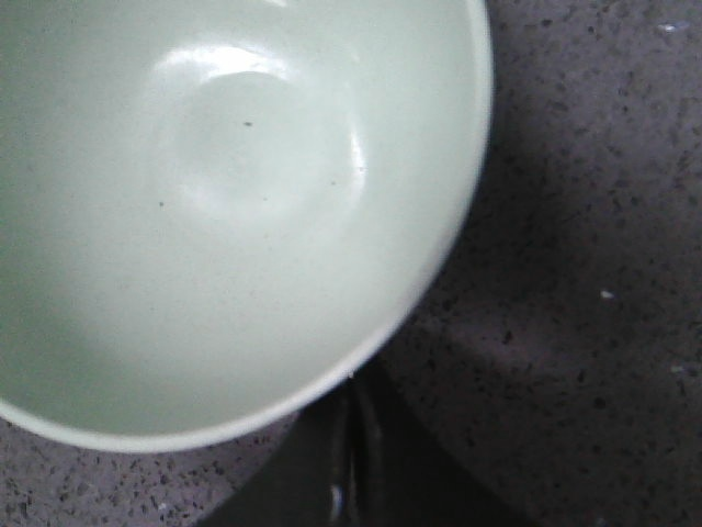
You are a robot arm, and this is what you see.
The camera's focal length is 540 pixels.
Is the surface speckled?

Yes, it is.

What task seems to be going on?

The gripper seems to be picking up or placing a bowl.

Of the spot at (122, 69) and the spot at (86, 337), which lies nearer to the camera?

The spot at (86, 337).

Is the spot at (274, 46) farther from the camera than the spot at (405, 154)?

Yes.

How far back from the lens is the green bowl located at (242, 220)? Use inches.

5.8 inches.

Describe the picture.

A close-up shows a pale green, glossy bowl above a dark gripper on a speckled grey surface.

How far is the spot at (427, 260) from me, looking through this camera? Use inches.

3.8 inches.

